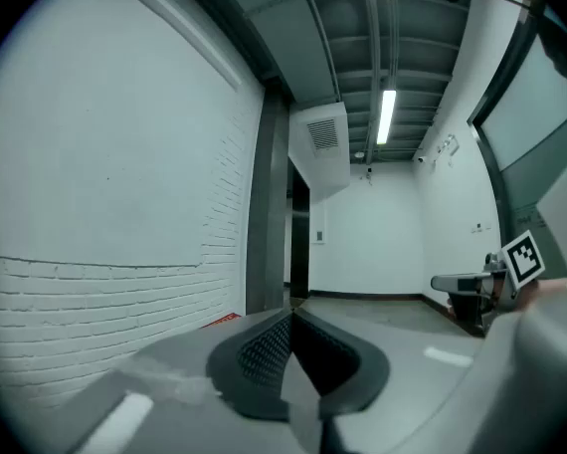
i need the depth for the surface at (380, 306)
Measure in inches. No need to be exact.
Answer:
94
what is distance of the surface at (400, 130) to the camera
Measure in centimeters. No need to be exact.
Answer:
209
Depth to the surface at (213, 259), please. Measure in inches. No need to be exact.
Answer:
39
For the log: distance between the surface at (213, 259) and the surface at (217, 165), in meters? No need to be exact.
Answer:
0.69
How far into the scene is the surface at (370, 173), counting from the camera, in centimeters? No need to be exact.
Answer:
316
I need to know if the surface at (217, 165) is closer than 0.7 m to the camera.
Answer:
No.
